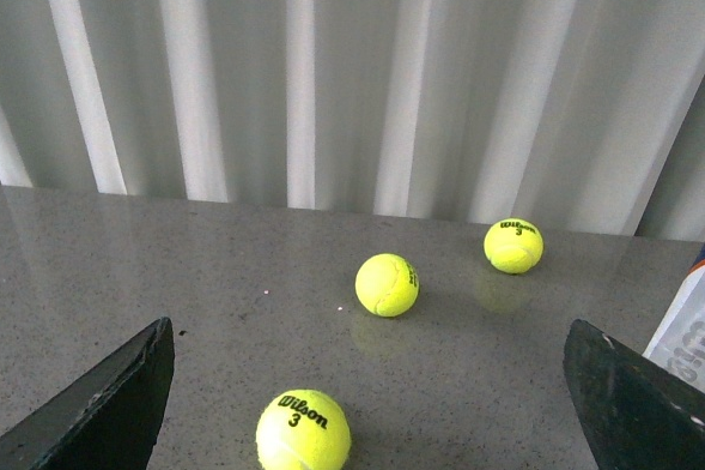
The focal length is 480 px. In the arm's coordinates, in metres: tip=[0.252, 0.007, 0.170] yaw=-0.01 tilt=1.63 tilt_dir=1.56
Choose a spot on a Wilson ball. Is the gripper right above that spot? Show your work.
Wilson ball: at (303, 438)
Where the gripper would land: below the image
Gap right in the image ~ -0.015 m
Gap up in the image ~ 0.146 m
Image right, in the arm's axes = (cos(yaw), sin(yaw)) = (cos(-0.01), sin(-0.01)) = (1.000, -0.010)
Image up, in the arm's axes = (-sin(yaw), cos(yaw)) = (0.010, 1.000)
Move = gap right * image right + gap up * image up = -0.015 * (1.000, -0.010) + 0.146 * (0.010, 1.000) = (-0.014, 0.146) m
New position = tip + move = (0.252, 0.007) + (-0.014, 0.146) = (0.238, 0.153) m
Length of the move = sqrt((-0.014)**2 + 0.146**2) = 0.147 m
Lined up (within 0.02 m)? 0.147 >= 0.02, so no
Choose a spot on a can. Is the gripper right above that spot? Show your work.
Can: at (684, 329)
Where the gripper would land: below the image
Gap right in the image ~ 0.229 m
Gap up in the image ~ 0.166 m
Image right, in the arm's axes = (cos(yaw), sin(yaw)) = (cos(-0.01), sin(-0.01)) = (1.000, -0.010)
Image up, in the arm's axes = (-sin(yaw), cos(yaw)) = (0.010, 1.000)
Move = gap right * image right + gap up * image up = 0.229 * (1.000, -0.010) + 0.166 * (0.010, 1.000) = (0.231, 0.164) m
New position = tip + move = (0.252, 0.007) + (0.231, 0.164) = (0.483, 0.171) m
Length of the move = sqrt(0.231**2 + 0.164**2) = 0.283 m
Lined up (within 0.02 m)? 0.283 >= 0.02, so no
